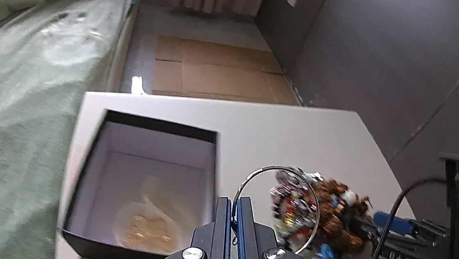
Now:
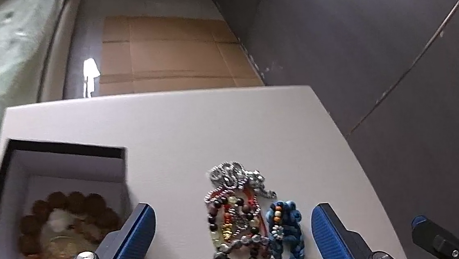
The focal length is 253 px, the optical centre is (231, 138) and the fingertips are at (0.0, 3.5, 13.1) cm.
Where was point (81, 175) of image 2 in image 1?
[162, 157]
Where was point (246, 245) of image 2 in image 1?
[303, 234]
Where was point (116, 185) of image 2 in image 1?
[194, 170]
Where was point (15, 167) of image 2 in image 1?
[105, 137]
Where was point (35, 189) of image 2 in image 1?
[114, 164]
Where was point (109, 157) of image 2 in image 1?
[201, 140]
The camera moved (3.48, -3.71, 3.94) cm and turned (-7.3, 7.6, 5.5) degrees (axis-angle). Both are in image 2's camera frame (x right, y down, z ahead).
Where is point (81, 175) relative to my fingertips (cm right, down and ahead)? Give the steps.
Same point in image 1: (162, 157)
Lens distortion: too large to triangulate
Depth ≈ 19.2 cm
Right of the camera ≈ -13.1 cm
Down from the camera ≈ 3.2 cm
Offset = (right, down, depth) − fingertips = (-13.1, 3.2, 19.2) − (0.0, 3.5, 13.1) = (-13.1, -0.3, 6.1) cm
Between the fingers? no
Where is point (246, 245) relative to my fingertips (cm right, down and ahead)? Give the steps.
Same point in image 1: (303, 234)
Lens distortion: large, but it mostly cancels out here
Corrected for the turn = (303, 234) rotated by (7.3, -7.6, -5.5) degrees = (273, 191)
Shift in y = 191 − 245 = -54 px
Pixels from centre = 191 − 138 = 53 px
Depth = (focal length × move down − pixels from centre × move ahead) / shift = (253 × (-3.71) − 53 × 3.94) / (-54) = (-938.63 − 208.82) / (-54) = -1147.45 / (-54) = 21.2 cm
Right of the camera ≈ 1.3 cm
Down from the camera ≈ 9.6 cm
Offset = (right, down, depth) − fingertips = (1.3, 9.6, 21.2) − (0.0, 3.5, 13.1) = (1.3, 6.1, 8.1) cm
Between the fingers? no
